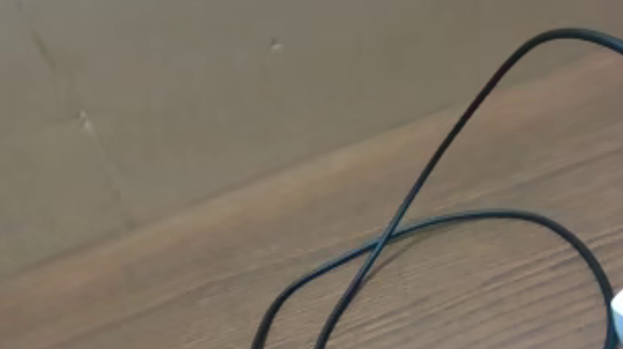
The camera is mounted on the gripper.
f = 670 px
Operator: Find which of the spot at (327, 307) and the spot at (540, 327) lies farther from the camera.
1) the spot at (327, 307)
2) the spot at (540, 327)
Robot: 1
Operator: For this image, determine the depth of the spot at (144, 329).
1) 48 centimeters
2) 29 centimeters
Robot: 1
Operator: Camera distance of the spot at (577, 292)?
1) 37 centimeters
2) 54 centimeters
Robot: 1
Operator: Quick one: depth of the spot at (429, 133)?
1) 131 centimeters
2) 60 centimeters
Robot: 2
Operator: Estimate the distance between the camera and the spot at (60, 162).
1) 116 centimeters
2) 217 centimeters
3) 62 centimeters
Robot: 3
